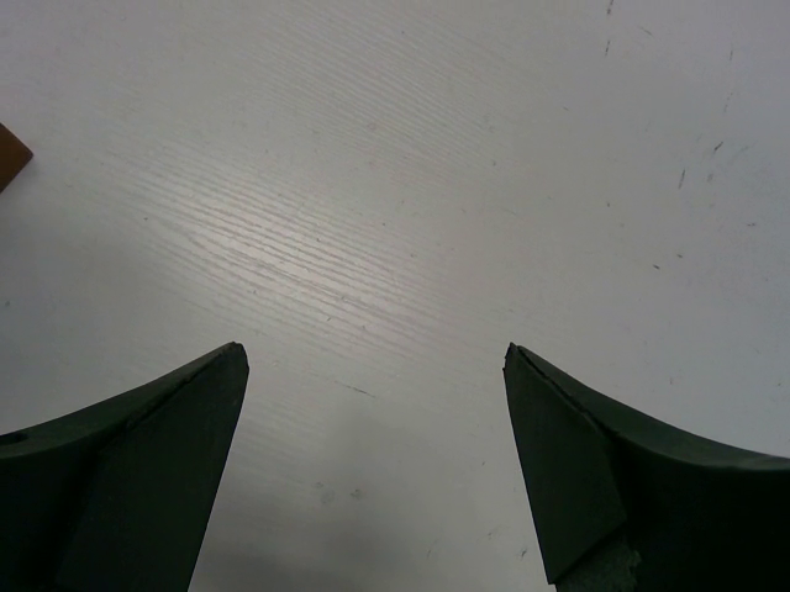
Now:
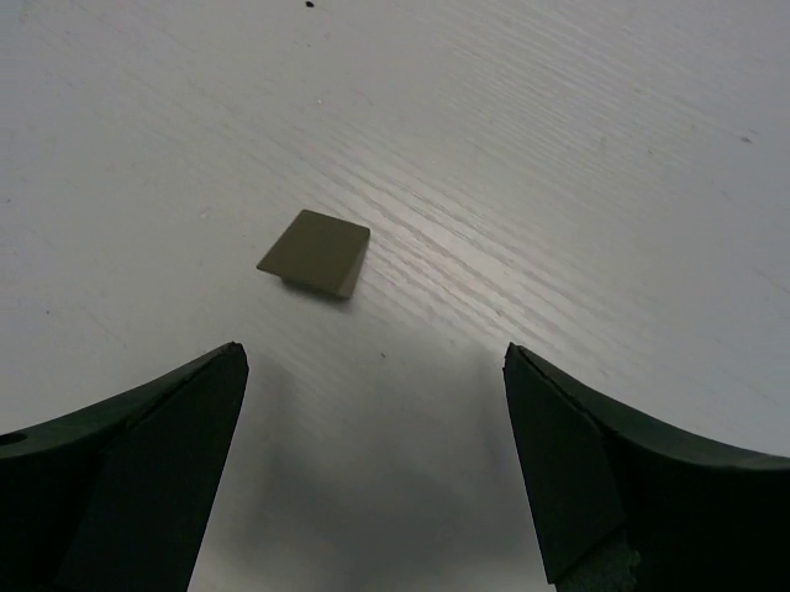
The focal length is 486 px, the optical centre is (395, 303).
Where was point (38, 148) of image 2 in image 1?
out of view
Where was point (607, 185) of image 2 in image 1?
out of view
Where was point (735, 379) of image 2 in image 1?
out of view
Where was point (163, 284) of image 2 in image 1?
out of view
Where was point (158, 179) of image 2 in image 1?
out of view
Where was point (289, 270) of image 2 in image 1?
out of view
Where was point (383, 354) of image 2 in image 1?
out of view
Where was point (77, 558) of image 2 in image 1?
on the gripper
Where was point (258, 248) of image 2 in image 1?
out of view
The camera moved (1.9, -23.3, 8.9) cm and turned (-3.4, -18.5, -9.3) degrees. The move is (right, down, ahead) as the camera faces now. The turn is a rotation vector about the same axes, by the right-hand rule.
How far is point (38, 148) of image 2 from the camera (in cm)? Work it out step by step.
Match in image 1: out of view, so can't triangulate
Depth ≈ 19.8 cm
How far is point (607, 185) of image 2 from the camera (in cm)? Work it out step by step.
Match in image 1: out of view, so can't triangulate
Depth ≈ 18.2 cm
